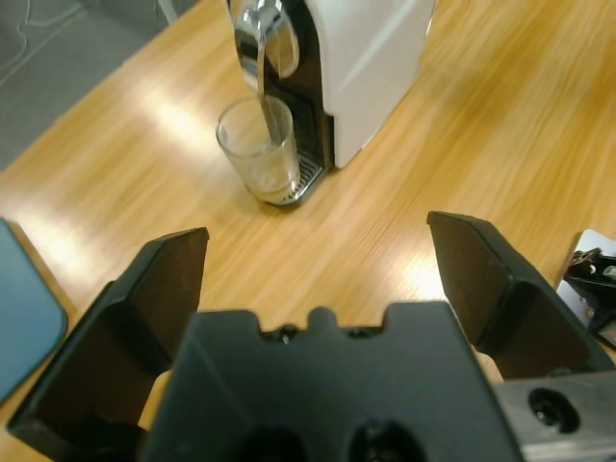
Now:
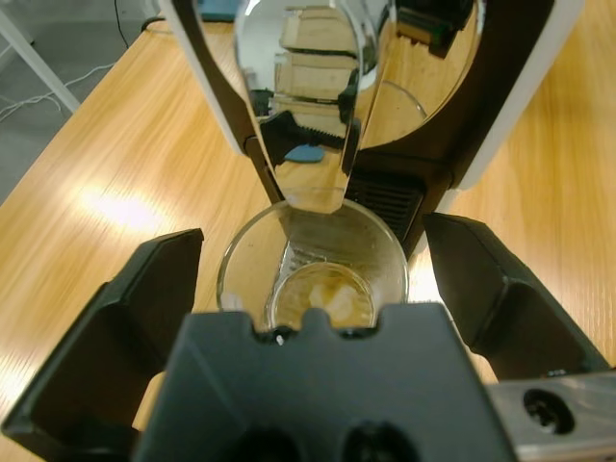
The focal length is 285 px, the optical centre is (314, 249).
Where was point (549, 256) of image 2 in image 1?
[410, 193]
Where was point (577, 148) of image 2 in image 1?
[470, 141]
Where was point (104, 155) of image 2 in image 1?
[184, 61]
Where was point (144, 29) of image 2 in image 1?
out of view
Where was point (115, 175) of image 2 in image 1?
[187, 76]
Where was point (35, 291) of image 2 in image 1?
[126, 129]
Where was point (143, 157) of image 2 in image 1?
[207, 69]
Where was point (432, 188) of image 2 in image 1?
[315, 111]
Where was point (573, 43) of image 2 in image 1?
[525, 71]
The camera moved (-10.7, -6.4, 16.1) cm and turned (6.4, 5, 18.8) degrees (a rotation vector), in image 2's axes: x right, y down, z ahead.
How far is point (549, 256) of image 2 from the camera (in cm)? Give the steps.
Match in image 1: (410, 193)
Lens distortion: small
Corrected for the turn = (410, 193) rotated by (-6.4, -5, -18.8) degrees = (365, 203)
Disparity in x = 365 − 549 = -184 px
Pixels from centre = 365 − 314 = 51 px
Depth = (focal length × move right − pixels from centre × move ahead) ÷ disparity = (285 × (-10.7) − 51 × 16.1) ÷ (-184) = (-3049.5 − 821.1) ÷ (-184) = -3870.6 ÷ (-184) = 21.0 cm
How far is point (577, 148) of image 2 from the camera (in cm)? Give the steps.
Match in image 1: (470, 141)
Lens distortion: small
Corrected for the turn = (470, 141) rotated by (-6.4, -5, -18.8) degrees = (400, 142)
Disparity in x = 400 − 577 = -177 px
Pixels from centre = 400 − 314 = 86 px
Depth = (focal length × move right − pixels from centre × move ahead) ÷ disparity = (285 × (-10.7) − 86 × 16.1) ÷ (-177) = (-3049.5 − 1384.6) ÷ (-177) = -4434.1 ÷ (-177) = 25.1 cm
